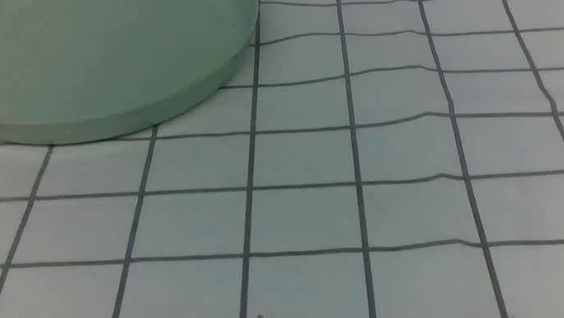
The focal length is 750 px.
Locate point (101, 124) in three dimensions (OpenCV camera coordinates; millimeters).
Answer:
(-84, -16, 353)

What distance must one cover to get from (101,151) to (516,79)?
20.6 cm

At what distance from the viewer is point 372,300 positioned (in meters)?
0.275

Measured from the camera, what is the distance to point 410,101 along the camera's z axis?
36.8cm

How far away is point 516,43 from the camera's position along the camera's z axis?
0.400 meters

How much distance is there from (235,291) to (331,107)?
0.400ft

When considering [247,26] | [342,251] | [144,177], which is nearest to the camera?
[342,251]

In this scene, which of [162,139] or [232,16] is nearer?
[162,139]

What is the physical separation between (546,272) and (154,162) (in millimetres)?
177

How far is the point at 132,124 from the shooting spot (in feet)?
1.178

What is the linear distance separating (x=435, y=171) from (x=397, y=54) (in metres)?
0.096

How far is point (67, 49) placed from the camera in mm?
423

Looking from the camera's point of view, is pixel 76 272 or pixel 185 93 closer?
pixel 76 272

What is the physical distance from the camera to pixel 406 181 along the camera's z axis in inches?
12.73

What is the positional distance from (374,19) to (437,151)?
0.397 ft

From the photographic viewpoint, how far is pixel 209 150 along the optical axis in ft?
1.147

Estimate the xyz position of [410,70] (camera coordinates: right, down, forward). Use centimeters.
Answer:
(6.6, -4.5, 38.7)

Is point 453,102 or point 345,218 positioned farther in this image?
point 453,102

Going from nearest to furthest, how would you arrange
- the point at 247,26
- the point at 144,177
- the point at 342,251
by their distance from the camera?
the point at 342,251, the point at 144,177, the point at 247,26

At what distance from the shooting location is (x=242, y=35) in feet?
1.350

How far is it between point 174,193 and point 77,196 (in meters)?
0.043

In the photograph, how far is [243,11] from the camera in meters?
0.429

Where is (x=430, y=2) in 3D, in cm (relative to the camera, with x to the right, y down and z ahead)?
(8.6, -9.0, 43.9)
